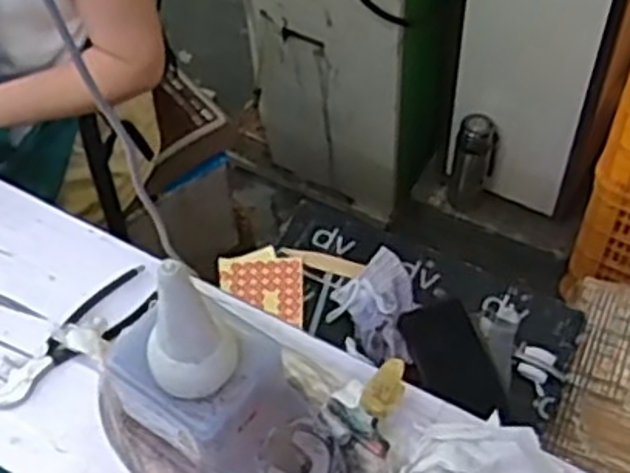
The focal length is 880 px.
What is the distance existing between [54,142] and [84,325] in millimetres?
372

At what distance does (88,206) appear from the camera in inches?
47.48

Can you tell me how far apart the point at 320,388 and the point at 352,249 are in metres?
0.277

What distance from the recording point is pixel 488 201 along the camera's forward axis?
5.764 feet

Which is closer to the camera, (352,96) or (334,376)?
(334,376)

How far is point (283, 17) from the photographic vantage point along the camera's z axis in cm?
158.2

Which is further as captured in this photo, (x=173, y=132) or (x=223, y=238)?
(x=223, y=238)

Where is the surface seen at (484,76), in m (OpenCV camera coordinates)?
(0.312, -0.295, 1.615)

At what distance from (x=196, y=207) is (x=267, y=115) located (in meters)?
0.508

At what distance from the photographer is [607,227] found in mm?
1517

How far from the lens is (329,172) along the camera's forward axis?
1.842 meters

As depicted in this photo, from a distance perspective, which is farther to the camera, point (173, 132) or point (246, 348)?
point (173, 132)

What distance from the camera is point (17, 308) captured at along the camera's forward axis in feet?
2.937

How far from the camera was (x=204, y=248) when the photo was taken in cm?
142.2

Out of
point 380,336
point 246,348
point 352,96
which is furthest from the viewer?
point 352,96

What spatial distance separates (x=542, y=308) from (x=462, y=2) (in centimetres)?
71.2

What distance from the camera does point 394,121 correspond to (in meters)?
1.605

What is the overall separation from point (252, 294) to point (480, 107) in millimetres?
788

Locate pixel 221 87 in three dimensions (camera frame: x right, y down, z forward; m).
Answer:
(-0.235, -0.376, 2.225)

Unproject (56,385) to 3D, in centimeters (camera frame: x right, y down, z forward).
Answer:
(-24.4, 14.1, 84.0)

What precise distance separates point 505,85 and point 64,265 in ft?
3.251

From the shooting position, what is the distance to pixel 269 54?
1692 mm

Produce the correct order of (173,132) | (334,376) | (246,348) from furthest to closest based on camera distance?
(173,132) → (334,376) → (246,348)
